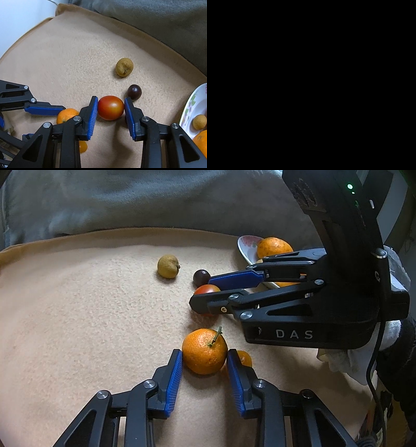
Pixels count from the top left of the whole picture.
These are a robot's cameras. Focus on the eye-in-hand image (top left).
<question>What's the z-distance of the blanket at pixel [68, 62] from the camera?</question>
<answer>Close to 18 cm.</answer>
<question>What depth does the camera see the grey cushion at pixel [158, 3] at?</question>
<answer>Approximately 10 cm.</answer>
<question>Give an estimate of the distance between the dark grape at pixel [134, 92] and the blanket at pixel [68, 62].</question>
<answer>~13 cm</answer>
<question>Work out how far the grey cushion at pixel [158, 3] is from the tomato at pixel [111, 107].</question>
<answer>Just about 17 cm.</answer>
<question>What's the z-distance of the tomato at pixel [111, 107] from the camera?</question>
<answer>Looks like 11 cm.</answer>
